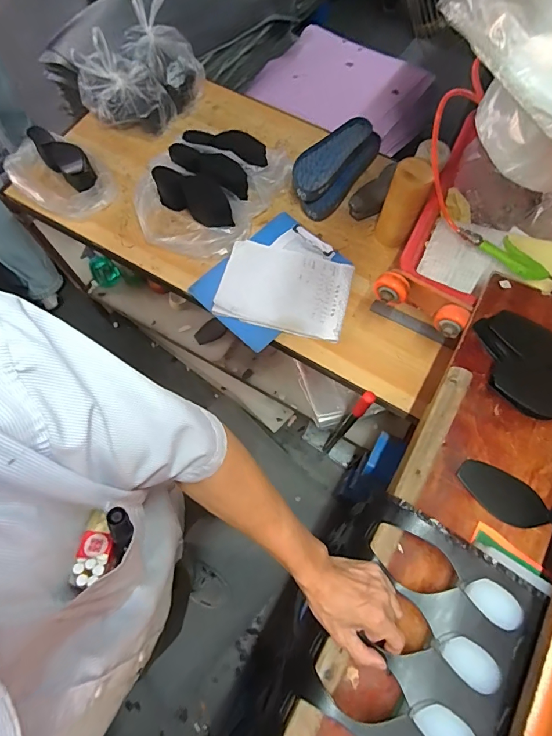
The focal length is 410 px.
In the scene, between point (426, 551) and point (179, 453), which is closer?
point (179, 453)

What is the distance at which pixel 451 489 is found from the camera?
59.2 cm

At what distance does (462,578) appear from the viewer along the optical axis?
1.686ft

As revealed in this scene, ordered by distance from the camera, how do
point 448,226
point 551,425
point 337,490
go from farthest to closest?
1. point 337,490
2. point 448,226
3. point 551,425

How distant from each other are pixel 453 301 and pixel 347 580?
50.7 cm

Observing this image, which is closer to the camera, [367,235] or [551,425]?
[551,425]

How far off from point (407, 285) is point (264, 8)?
5.636ft

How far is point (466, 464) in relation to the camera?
1.995ft

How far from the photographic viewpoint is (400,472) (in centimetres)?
59.1

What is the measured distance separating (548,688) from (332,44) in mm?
2187

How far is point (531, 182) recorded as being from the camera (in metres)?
0.514

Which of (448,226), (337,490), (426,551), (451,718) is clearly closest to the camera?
(451,718)

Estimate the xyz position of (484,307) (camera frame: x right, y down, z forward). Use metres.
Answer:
(0.359, -0.104, 0.703)

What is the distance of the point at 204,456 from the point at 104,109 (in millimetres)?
1084

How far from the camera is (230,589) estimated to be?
4.360 ft

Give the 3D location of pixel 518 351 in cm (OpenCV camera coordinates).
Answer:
(38.1, -2.6, 64.4)

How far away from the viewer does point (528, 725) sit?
42.6 cm

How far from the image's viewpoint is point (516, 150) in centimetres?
49.5

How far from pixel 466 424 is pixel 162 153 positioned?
38.48 inches

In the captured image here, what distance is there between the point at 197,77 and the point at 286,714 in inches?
53.37

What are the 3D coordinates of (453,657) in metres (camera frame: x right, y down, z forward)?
(0.210, 0.343, 0.486)

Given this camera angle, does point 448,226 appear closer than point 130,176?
Yes

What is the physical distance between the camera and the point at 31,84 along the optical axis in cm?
170.7
